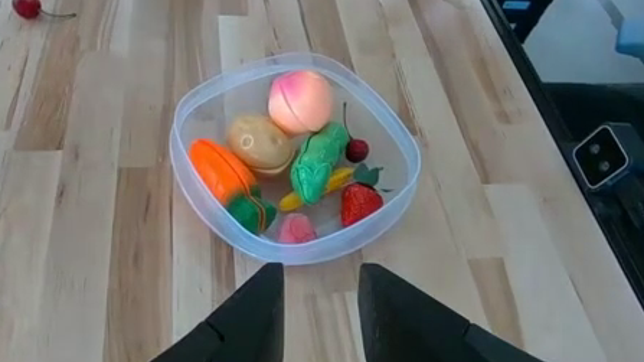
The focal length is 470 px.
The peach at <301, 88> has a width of 0.05 m.
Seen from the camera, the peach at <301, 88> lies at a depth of 0.34 m.
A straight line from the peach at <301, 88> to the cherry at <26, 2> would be 0.31 m long.
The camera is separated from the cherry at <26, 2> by 0.45 m.
